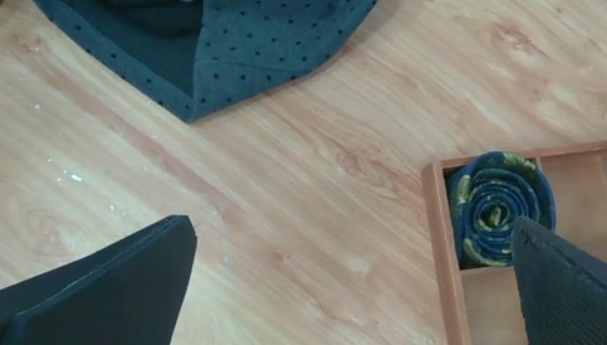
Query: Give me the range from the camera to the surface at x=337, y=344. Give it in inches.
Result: 17.4 inches from the camera.
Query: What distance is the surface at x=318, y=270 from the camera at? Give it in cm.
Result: I'd say 45.2 centimetres.
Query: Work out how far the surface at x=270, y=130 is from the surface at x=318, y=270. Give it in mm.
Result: Just about 126 millimetres.
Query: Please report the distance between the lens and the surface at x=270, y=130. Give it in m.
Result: The depth is 0.474 metres.
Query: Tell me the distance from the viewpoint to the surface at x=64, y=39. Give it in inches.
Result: The surface at x=64, y=39 sits about 19.2 inches away.
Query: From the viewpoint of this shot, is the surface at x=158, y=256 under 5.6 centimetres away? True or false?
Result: false
